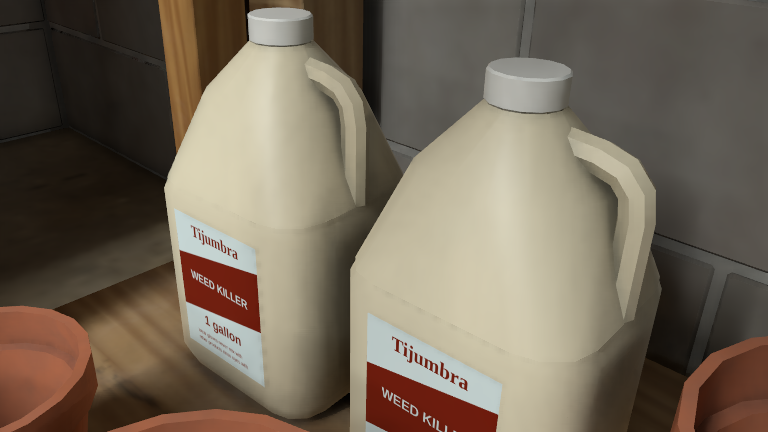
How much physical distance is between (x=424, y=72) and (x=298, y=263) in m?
0.330

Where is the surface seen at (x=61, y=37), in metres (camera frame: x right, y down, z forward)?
(-0.588, -0.325, 1.249)

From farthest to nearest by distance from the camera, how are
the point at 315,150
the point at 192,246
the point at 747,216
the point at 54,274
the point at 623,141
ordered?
the point at 54,274
the point at 623,141
the point at 747,216
the point at 192,246
the point at 315,150

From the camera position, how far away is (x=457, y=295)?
0.329 m

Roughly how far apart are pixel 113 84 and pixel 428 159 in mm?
972

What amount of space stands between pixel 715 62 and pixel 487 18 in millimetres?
202

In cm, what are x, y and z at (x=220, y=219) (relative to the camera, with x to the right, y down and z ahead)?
(-10.5, 0.2, 44.1)

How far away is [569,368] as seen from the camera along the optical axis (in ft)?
1.016

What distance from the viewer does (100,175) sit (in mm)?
1163

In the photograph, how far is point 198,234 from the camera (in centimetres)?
46.4

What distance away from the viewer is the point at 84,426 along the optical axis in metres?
0.392

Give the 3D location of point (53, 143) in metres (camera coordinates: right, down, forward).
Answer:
(-0.621, -0.136, 1.288)

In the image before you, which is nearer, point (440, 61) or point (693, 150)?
point (693, 150)

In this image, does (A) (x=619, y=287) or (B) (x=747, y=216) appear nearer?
(A) (x=619, y=287)

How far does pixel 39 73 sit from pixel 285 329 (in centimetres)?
108.5

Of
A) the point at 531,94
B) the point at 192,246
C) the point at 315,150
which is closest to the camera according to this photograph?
the point at 531,94

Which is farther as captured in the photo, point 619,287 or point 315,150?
point 315,150

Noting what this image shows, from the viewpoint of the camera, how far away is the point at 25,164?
3.926 feet

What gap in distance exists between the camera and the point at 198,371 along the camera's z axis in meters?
0.539

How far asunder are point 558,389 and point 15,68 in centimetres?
126.0

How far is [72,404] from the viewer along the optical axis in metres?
0.358

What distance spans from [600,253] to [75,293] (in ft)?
2.352

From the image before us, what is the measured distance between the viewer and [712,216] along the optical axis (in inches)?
21.06
